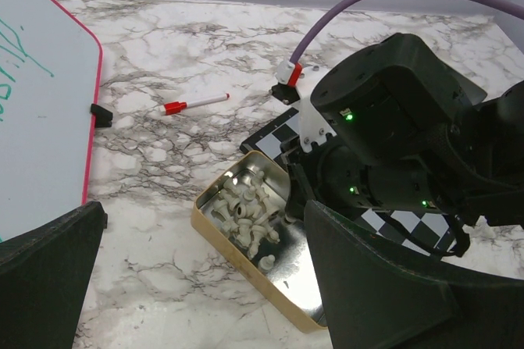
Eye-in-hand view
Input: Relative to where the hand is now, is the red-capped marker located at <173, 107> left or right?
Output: left
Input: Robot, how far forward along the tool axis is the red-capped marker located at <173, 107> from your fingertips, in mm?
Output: 298
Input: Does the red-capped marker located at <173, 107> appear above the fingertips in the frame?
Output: yes
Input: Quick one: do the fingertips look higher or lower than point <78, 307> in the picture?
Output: higher
